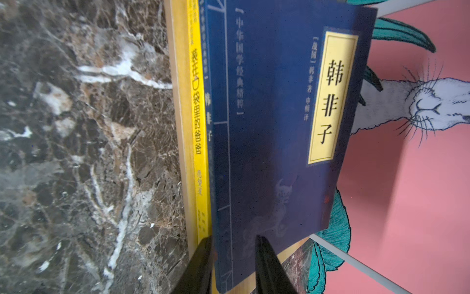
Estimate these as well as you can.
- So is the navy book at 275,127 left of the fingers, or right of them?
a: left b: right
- b
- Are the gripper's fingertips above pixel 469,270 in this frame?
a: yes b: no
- a
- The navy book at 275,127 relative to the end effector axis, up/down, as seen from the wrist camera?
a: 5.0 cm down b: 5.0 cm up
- b
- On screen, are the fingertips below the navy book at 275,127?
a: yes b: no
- a
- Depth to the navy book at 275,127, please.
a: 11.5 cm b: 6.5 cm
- a
